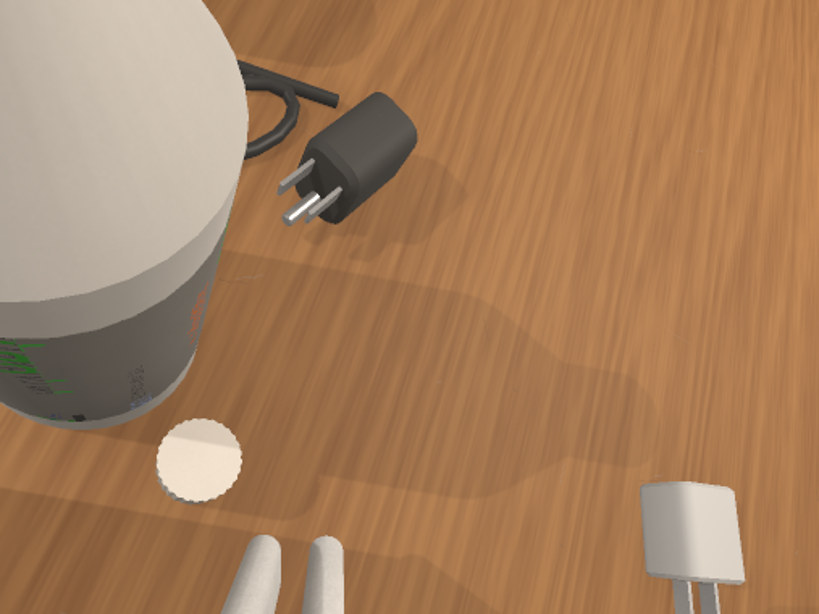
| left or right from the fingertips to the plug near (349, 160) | Right. |
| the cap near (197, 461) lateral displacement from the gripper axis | Left by 2.6 cm. |
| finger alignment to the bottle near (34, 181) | Left by 2.2 cm; up by 7.9 cm. |
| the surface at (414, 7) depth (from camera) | 24.6 cm. |
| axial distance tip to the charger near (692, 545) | 4.7 cm. |
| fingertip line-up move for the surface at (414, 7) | Right by 4.6 cm; up by 20.4 cm. |
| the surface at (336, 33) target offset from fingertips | Right by 1.1 cm; up by 18.3 cm; forward by 10.3 cm. |
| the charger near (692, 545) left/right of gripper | Right. |
